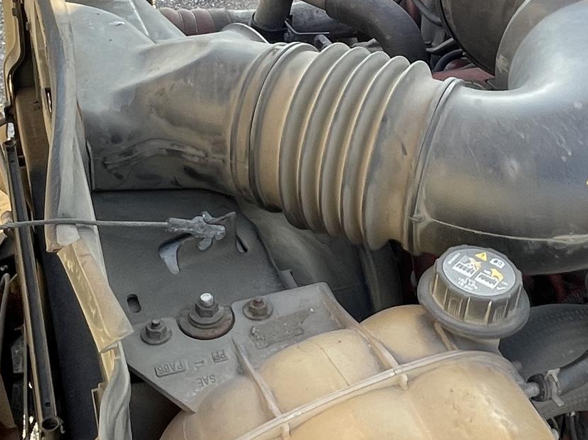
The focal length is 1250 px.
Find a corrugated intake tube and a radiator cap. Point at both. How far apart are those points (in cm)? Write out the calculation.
Corrugated intake tube: at (460, 139), depth: about 97.3 cm
Radiator cap: at (474, 293), depth: about 92.8 cm
Gap in the image plane: about 11.2 cm
Depth gap = 97.3 - 92.8 = 4.5 cm
Total distance = sqrt(gap in the image plane^2 + depth gap^2) = sqrt(11.2^2 + 4.5^2) = 12.1 cm
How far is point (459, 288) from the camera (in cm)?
93.0
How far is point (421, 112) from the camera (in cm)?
98.5
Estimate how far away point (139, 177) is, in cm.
105.4
